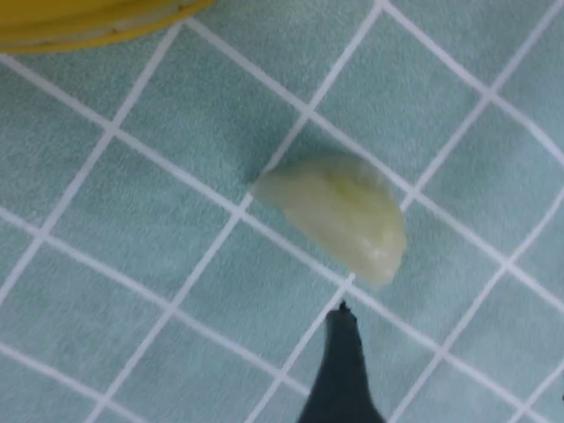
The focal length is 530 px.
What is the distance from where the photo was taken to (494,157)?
7.61 inches

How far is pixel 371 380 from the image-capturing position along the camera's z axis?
204 millimetres

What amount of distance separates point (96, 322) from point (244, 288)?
0.051m

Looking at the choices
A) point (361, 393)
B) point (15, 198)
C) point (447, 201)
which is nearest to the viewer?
point (361, 393)

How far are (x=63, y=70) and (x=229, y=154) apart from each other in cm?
5.6

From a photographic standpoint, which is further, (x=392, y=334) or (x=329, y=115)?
(x=392, y=334)

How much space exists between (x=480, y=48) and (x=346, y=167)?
61 millimetres

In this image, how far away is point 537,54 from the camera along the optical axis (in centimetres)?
18.8

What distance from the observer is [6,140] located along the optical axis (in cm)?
15.8

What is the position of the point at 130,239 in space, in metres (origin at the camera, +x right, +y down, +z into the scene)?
(-0.050, 0.009, 0.172)

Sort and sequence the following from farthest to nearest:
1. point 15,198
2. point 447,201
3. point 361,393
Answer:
point 447,201 → point 15,198 → point 361,393

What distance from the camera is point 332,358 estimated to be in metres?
0.095

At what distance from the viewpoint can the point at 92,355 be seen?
17.8 cm

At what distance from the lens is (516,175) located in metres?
0.197

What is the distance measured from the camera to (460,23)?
0.591ft

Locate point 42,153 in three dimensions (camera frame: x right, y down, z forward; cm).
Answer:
(-7.3, -1.8, 16.1)

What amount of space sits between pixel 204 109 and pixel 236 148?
0.64 inches

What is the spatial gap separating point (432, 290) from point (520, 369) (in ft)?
0.178

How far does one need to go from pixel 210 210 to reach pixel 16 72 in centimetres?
7.1

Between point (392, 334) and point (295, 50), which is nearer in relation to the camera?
point (295, 50)

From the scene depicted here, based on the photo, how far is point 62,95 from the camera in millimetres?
159

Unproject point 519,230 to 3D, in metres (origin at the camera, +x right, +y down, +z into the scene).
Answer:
(0.088, 0.007, 0.202)
